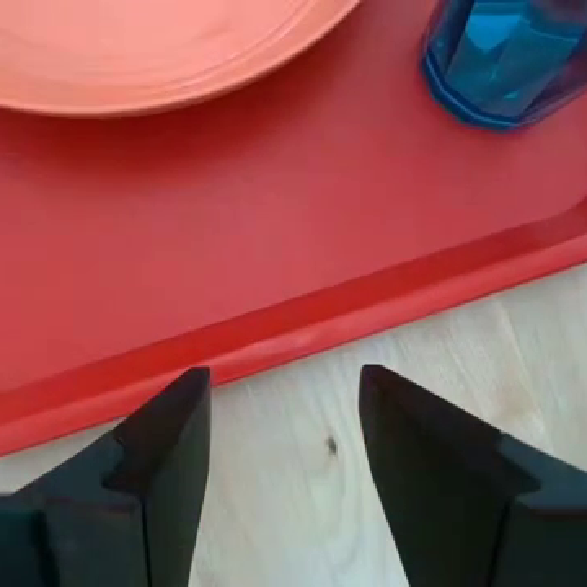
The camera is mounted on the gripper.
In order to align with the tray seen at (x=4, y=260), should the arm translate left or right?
left
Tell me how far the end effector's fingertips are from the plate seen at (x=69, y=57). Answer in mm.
159
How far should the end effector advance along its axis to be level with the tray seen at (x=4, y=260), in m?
0.089
